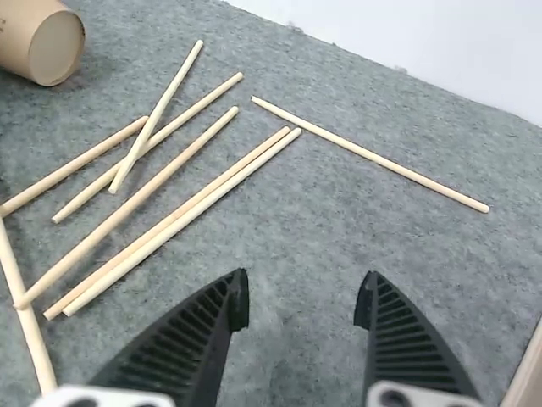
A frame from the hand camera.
The depth of the chopsticks at (146, 193) is 23.7 cm.
From where the picture was taken, the spot at pixel (459, 125) is about 34.1 cm away.
From the lens, the spot at pixel (485, 171) is about 30.9 cm away.
The chopsticks at (146, 193) and the spot at pixel (403, 105) sit about 23.9 cm from each other.
The spot at pixel (285, 388) lies at roughly 18.4 cm from the camera.
